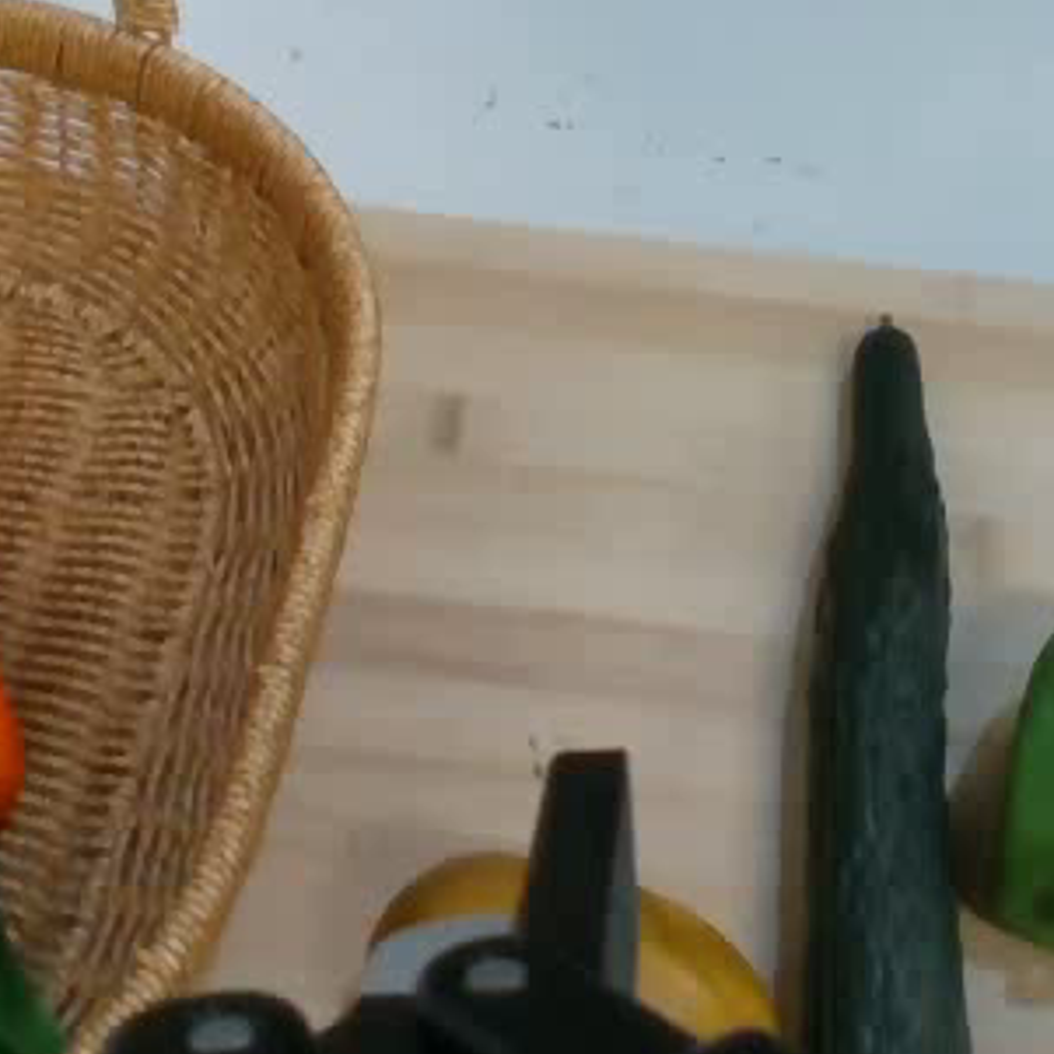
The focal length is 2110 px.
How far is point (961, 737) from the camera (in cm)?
53.7
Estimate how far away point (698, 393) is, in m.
0.601
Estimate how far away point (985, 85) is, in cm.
69.3
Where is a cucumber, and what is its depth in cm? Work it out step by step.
Location: (887, 1013)
Opposite edges: (811, 740), (944, 734)
Span in pixels = √((944 − 811)² + (740 − 734)²) = 133 px
Physical span ≈ 3.1 cm
Distance = focal length × physical span ÷ span in pixels = 2110 × 3.1 ÷ 133 = 49.2 cm
